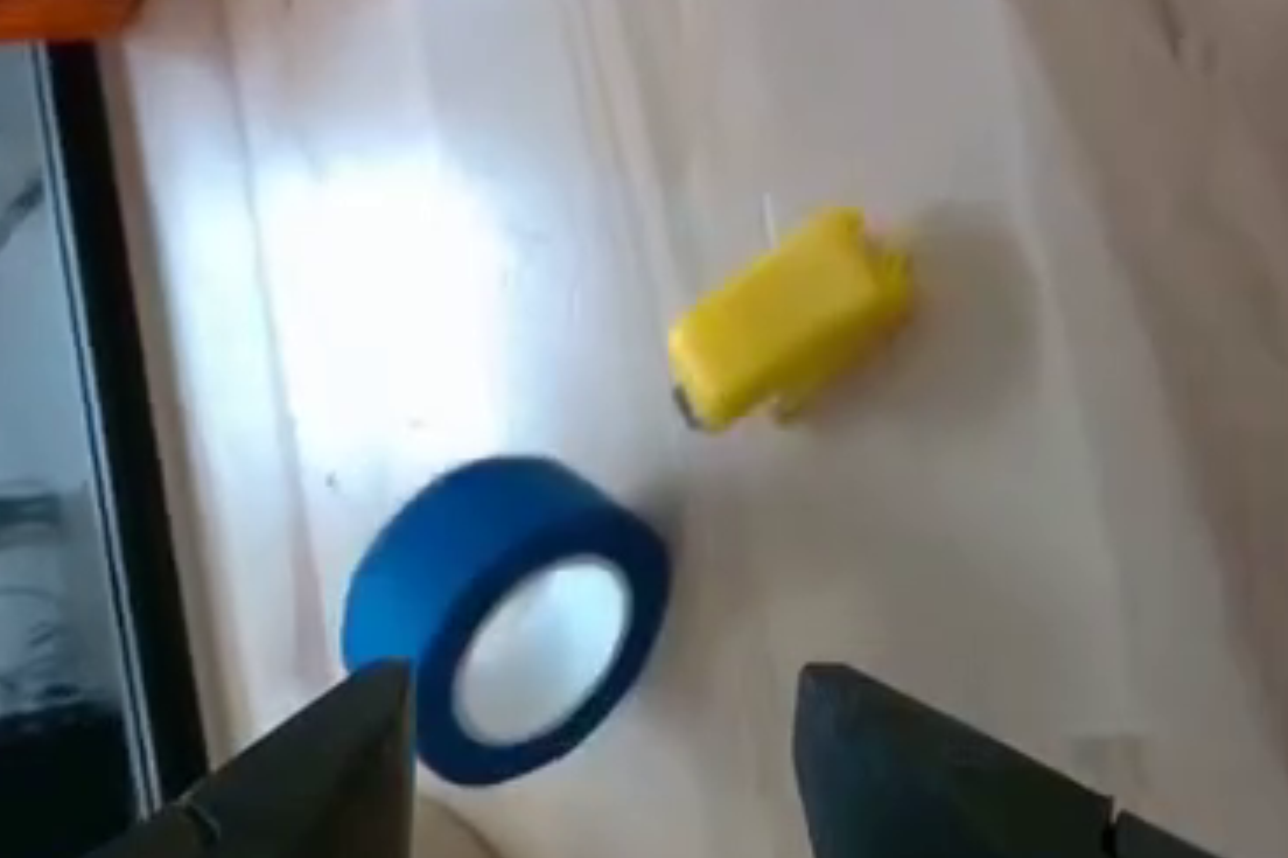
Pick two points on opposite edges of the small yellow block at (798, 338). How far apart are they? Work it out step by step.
Real size: about 2.4 cm
Opposite edges: (741, 267), (831, 379)
Apparent size = sqrt((831 - 741)^2 + (379 - 267)^2) = 144 px
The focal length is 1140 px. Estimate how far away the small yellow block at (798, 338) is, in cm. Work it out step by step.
Distance = focal length * real size / apparent size = 1140 * 2.4 / 144 = 19.0 cm
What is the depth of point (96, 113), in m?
0.422
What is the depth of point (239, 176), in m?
0.353
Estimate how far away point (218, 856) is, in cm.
6.8
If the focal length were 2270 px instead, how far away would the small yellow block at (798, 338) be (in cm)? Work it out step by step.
Distance = focal length * real size / apparent size = 2270 * 2.4 / 144 = 37.8 cm
